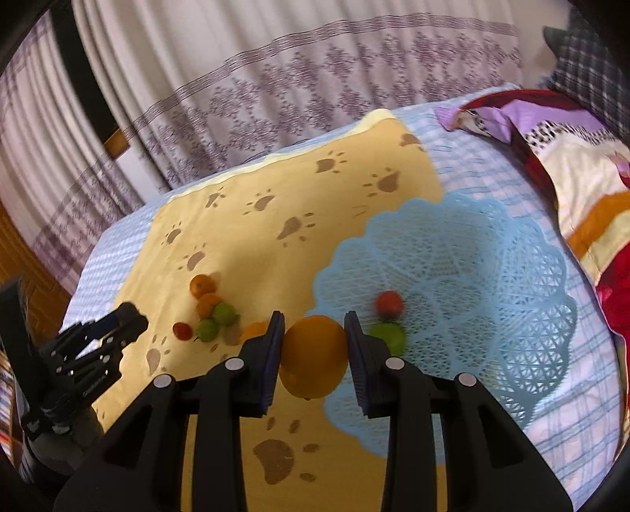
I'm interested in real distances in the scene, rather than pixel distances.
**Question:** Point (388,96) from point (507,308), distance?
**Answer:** 31.6 inches

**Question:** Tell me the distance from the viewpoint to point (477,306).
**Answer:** 6.7 inches

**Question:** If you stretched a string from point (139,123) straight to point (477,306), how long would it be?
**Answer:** 42.6 inches

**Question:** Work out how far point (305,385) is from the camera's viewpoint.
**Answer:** 3.9 inches

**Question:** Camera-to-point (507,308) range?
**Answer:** 5.9 inches

